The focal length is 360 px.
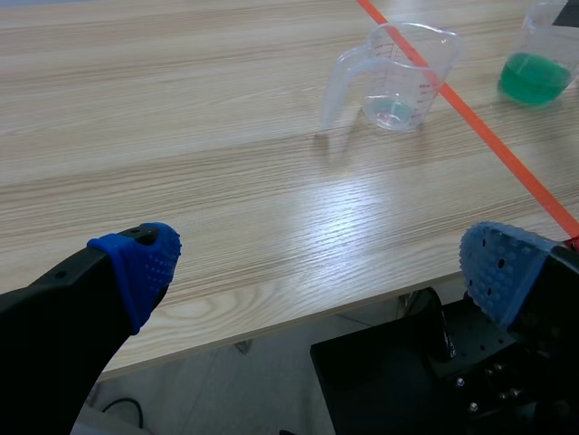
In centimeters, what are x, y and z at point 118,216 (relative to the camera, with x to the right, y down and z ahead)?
(-15.7, -0.8, 31.9)

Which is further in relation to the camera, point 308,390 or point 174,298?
point 308,390

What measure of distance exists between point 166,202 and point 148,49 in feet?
0.915

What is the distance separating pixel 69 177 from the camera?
1.125 feet

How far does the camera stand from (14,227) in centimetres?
30.6

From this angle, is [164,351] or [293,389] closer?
[164,351]

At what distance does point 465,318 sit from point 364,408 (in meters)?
0.192

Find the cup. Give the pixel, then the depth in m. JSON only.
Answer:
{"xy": [398, 76], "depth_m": 0.342}

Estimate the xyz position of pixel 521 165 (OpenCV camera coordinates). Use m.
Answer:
(0.246, -0.064, 0.379)

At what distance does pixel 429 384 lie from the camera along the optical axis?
0.456m

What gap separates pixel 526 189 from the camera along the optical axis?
0.360 meters

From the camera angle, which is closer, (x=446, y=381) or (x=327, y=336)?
(x=446, y=381)

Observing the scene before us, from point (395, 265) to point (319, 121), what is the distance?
0.635 feet

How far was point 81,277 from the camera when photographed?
0.251ft

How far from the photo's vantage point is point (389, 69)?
339mm

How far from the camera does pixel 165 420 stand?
2.706ft

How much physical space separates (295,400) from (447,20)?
0.849 meters

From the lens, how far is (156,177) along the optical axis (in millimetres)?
348
